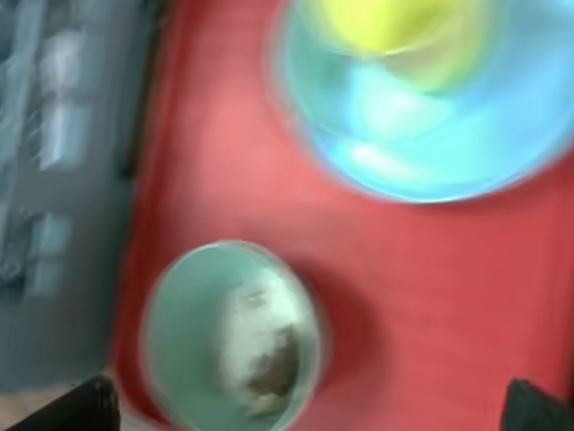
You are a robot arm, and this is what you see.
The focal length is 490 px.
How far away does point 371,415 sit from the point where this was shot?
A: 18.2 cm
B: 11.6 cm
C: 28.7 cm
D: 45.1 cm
C

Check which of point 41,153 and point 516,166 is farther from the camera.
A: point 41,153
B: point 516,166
A

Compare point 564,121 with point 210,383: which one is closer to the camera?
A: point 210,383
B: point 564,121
B

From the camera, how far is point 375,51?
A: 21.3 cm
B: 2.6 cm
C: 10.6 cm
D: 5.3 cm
A

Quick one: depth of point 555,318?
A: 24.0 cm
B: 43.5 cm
A

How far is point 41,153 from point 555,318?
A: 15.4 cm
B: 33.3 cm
B

